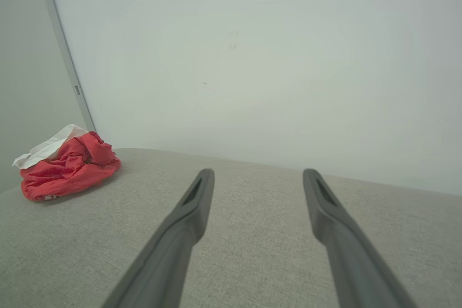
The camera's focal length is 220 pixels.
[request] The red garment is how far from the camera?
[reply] That's 16.6 in.
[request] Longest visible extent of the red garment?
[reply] About 6.8 in, I think.
